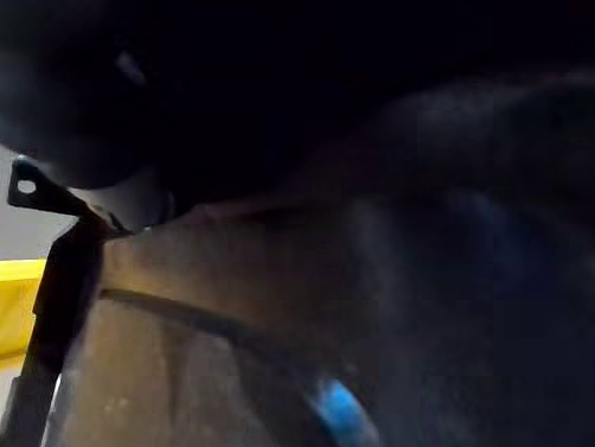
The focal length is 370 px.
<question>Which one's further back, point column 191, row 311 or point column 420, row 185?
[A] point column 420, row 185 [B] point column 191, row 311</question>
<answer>[B] point column 191, row 311</answer>
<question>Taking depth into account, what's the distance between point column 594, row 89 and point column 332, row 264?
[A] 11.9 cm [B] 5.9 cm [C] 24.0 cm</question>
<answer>[B] 5.9 cm</answer>
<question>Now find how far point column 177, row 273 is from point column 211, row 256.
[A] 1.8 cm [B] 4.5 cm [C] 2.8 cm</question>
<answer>[A] 1.8 cm</answer>
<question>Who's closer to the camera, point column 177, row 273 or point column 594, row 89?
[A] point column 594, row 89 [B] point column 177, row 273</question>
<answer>[A] point column 594, row 89</answer>
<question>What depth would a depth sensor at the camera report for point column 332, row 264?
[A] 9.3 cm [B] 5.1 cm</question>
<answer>[A] 9.3 cm</answer>
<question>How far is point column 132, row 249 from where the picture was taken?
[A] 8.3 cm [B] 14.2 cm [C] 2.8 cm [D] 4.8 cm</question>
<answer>[B] 14.2 cm</answer>
